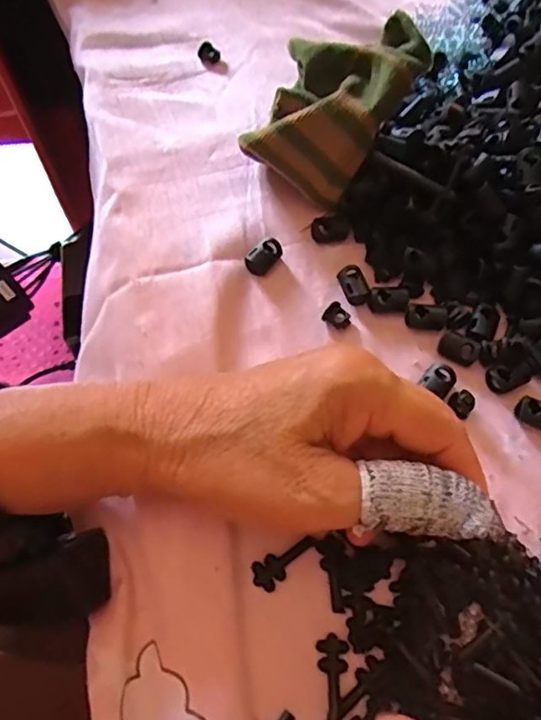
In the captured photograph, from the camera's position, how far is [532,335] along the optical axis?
290 millimetres

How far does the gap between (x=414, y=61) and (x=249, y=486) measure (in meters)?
0.229

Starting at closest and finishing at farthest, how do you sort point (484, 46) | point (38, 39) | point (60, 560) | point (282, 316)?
point (60, 560)
point (282, 316)
point (484, 46)
point (38, 39)

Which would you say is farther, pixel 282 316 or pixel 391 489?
pixel 282 316

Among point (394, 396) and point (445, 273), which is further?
point (445, 273)

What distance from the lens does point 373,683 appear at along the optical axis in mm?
228

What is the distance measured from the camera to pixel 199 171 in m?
0.339

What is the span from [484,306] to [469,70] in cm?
17.3

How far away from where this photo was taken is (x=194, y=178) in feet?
1.105

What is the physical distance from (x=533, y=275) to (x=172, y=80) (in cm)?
25.4

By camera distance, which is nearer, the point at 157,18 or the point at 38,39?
the point at 157,18

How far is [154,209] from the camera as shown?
322mm

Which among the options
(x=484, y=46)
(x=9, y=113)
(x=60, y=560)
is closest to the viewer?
(x=60, y=560)

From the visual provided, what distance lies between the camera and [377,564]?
24.6 cm

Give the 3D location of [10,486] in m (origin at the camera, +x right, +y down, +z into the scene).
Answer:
(-0.095, 0.046, 0.212)

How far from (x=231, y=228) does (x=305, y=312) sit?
2.53 inches

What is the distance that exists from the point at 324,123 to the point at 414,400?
6.44 inches

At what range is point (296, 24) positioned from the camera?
0.400m

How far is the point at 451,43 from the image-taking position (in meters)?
0.376

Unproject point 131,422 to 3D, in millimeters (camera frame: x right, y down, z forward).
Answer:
(-51, 23, 210)

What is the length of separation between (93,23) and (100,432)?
31.8 cm

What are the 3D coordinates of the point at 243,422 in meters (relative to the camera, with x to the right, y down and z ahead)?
(-0.010, 0.022, 0.205)

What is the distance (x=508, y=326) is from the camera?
29.8 centimetres
